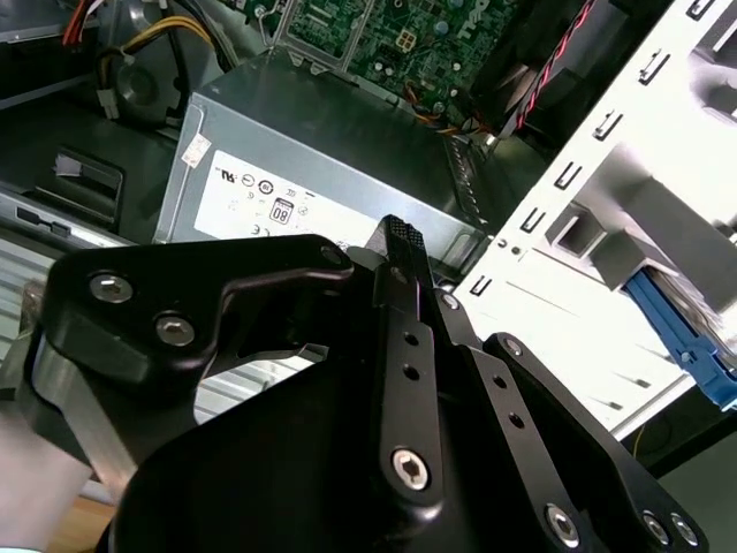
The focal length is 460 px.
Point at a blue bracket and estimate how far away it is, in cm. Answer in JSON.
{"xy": [692, 350], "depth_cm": 27.9}
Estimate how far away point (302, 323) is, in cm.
10.9
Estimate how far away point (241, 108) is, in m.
0.19
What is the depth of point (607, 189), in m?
0.35
